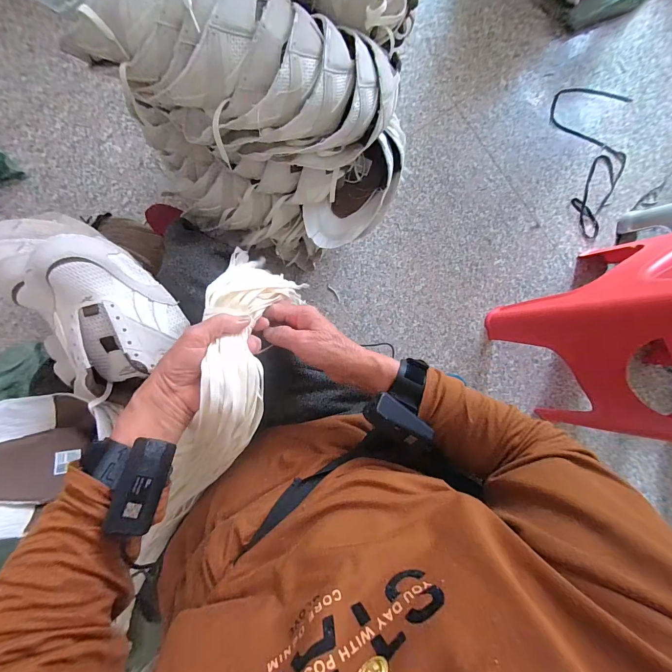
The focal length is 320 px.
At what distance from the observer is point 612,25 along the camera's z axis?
98.4 cm

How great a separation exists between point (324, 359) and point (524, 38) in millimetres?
1196

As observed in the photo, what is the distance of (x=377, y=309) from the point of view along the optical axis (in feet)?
2.88

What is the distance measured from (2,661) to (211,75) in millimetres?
530

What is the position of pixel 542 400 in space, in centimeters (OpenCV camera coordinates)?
(57.3, 18.0, 91.5)

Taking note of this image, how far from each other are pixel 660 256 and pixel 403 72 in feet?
2.51

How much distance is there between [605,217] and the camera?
944 millimetres

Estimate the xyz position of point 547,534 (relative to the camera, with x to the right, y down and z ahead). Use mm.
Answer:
(141, 133, 219)

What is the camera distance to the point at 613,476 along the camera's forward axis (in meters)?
0.27

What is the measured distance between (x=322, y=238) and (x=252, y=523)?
461 millimetres

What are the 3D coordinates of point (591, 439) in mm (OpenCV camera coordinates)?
(711, 290, 922)

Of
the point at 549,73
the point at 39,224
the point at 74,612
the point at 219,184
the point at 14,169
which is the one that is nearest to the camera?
the point at 74,612

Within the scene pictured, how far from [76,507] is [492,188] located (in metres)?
1.08

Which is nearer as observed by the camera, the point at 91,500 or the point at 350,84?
the point at 91,500

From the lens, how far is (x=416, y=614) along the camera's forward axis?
0.19m

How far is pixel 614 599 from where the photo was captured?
0.17 m

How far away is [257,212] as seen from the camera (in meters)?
0.58

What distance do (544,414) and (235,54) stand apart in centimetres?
98.7

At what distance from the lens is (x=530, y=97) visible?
3.116ft

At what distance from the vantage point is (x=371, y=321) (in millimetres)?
877

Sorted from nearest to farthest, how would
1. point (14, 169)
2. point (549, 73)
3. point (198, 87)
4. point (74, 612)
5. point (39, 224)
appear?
point (74, 612) < point (198, 87) < point (39, 224) < point (14, 169) < point (549, 73)

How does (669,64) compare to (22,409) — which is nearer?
(22,409)

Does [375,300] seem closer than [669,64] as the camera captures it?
Yes
